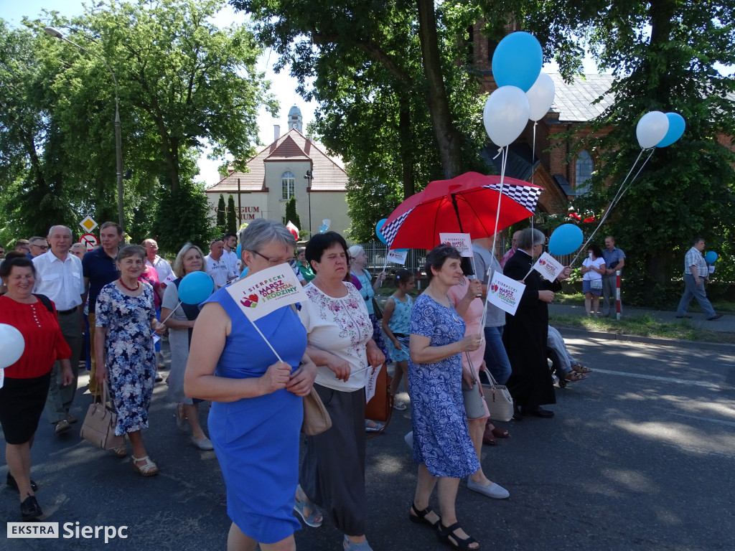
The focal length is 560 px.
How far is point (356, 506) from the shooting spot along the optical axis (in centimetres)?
317

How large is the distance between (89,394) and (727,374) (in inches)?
334

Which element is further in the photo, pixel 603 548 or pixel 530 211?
pixel 530 211

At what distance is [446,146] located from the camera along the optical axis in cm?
1491

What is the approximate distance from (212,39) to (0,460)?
2937cm

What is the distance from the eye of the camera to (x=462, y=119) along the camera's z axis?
20250 millimetres

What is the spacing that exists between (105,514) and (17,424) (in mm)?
868

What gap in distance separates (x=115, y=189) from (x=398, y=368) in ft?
103

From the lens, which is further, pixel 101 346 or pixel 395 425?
pixel 395 425

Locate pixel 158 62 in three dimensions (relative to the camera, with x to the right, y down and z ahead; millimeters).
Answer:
(-10681, -10902, 28859)

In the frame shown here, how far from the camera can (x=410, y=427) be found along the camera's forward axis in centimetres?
558

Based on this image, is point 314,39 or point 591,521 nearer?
point 591,521

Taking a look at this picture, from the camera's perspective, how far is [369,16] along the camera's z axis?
562 inches

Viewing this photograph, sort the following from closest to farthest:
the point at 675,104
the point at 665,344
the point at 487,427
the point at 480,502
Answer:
the point at 480,502, the point at 487,427, the point at 665,344, the point at 675,104

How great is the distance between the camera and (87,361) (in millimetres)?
7898

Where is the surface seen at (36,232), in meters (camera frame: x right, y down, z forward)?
(-20.96, -2.71, 35.72)

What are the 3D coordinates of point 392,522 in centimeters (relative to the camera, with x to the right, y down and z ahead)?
(16, 164, 373)

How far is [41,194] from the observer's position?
3619 centimetres

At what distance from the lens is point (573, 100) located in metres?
32.8

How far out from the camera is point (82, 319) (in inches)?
249

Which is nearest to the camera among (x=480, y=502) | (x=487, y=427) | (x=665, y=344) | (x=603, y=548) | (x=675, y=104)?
(x=603, y=548)

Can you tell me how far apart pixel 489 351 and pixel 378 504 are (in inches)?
72.6

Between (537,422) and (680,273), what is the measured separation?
13.1 m
